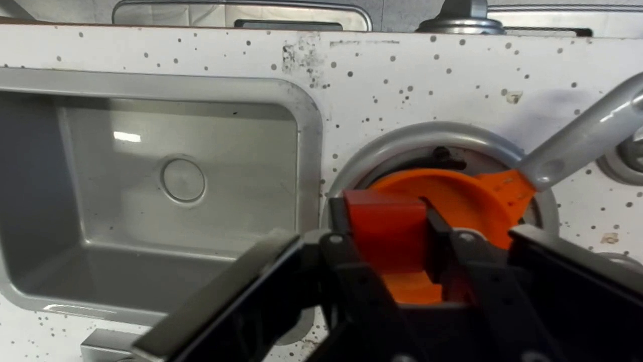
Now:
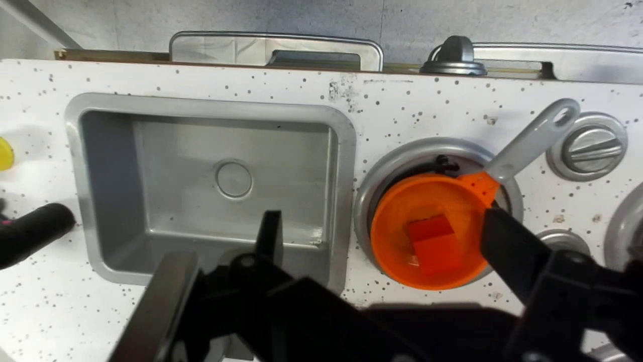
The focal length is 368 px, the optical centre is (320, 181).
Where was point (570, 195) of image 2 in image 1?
[628, 205]
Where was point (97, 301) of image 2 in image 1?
[10, 331]
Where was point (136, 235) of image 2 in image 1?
[68, 247]
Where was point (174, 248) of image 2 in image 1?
[110, 264]
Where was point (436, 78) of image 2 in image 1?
[432, 37]
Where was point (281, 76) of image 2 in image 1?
[217, 38]
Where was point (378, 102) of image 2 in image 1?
[350, 73]
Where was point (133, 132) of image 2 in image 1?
[58, 121]
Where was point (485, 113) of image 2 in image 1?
[503, 87]
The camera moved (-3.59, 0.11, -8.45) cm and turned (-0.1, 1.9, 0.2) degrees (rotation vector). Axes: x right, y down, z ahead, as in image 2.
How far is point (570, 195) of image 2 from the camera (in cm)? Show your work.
Same point in image 1: (628, 205)
Lens distortion: small
With the camera's turn undone = (628, 205) rotated by (0.1, -1.9, -0.2) degrees = (608, 203)
Parallax in x = 608 - 570 = 38 px
Pixels from centre = 608 - 320 = 288 px
Depth = (focal length * move right - pixels from centre * move ahead) / parallax = (368 * (-3.59) - 288 * (-8.45)) / 38 = (-1321.12 - (-2433.6)) / 38 = 1112.48 / 38 = 29.3 cm
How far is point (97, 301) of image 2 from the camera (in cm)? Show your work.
Same point in image 1: (10, 331)
Lens distortion: small
With the camera's turn undone = (10, 331) rotated by (0.1, -1.9, -0.2) degrees = (-11, 336)
Parallax in x = -11 - 97 = -108 px
Pixels from centre = -11 - 320 = -331 px
Depth = (focal length * move right - pixels from centre * move ahead) / parallax = (368 * (-3.59) - (-331) * (-8.45)) / (-108) = (-1321.12 - 2796.95) / (-108) = -4118.07 / (-108) = 38.1 cm
